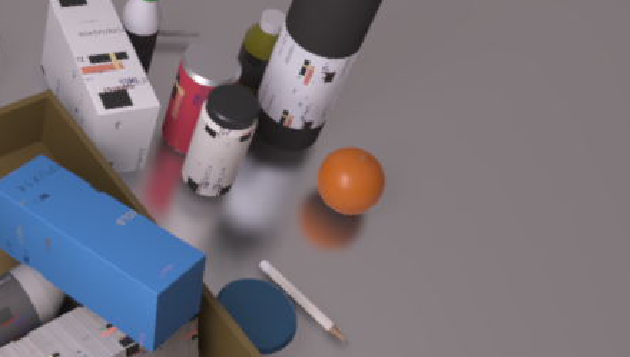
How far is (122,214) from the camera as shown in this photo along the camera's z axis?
83.4 cm

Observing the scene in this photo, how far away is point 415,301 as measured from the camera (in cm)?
106.3

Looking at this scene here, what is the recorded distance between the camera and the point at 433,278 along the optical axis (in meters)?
1.090

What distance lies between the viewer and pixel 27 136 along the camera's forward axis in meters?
1.013

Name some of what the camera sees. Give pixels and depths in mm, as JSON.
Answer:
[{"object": "can", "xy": [261, 314], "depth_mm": 949}, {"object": "box", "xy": [98, 251], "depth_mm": 794}]

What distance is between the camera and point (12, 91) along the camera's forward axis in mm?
1070

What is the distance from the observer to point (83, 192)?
0.847 meters

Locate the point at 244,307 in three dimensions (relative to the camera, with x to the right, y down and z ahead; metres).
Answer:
(-0.070, 0.126, 0.948)

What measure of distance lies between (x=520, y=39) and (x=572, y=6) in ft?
0.479

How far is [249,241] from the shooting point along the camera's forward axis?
3.423ft

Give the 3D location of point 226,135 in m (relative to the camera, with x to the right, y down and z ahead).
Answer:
(-0.090, -0.044, 0.980)

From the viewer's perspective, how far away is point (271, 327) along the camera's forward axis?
37.14 inches
